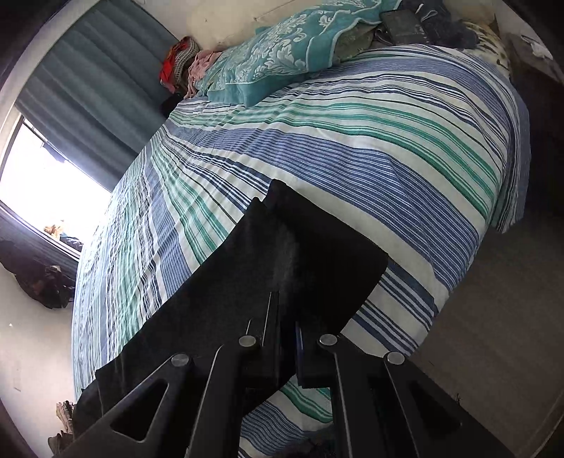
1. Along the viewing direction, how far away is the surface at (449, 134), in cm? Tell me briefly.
The surface at (449, 134) sits 12.8 centimeters from the camera.
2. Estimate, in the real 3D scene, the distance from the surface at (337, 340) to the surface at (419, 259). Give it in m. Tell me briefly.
distance from the surface at (337, 340) to the surface at (419, 259) is roughly 0.089 meters
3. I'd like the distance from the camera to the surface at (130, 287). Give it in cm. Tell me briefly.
From where the picture was taken, the surface at (130, 287) is about 34.6 centimeters away.
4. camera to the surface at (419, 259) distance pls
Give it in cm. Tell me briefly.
The surface at (419, 259) appears at a camera distance of 12.4 centimeters.
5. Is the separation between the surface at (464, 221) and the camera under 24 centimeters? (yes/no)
Yes.
